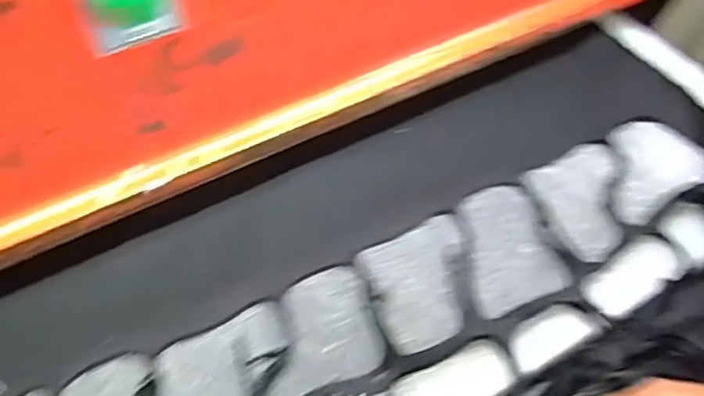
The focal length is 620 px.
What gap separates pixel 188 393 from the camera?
1.630 ft

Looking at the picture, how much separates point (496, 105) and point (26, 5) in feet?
1.482

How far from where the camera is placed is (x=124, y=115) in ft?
1.702

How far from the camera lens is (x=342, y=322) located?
535 mm

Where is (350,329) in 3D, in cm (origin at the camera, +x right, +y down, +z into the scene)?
(-0.2, 11.2, 52.5)

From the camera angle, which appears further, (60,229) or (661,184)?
(661,184)

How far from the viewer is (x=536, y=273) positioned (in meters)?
0.566

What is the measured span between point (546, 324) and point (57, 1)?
450mm

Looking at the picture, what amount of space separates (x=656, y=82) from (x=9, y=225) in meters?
0.693

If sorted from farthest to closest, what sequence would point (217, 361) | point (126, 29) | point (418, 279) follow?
point (418, 279), point (217, 361), point (126, 29)

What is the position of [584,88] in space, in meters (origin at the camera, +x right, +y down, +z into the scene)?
(0.255, -0.120, 0.674)

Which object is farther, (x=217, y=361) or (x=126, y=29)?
(x=217, y=361)

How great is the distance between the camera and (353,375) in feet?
1.659

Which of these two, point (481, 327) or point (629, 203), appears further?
point (629, 203)

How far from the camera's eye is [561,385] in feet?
1.712

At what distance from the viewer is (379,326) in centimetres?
51.5

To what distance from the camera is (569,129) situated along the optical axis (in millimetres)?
660

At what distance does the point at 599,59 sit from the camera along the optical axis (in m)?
0.698

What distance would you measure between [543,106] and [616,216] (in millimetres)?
137

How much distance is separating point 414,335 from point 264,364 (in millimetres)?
129

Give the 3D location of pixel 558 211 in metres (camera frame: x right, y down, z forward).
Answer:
(0.200, 0.013, 0.598)

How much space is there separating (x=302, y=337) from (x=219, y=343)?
0.232 ft

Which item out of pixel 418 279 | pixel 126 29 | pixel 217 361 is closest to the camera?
pixel 126 29
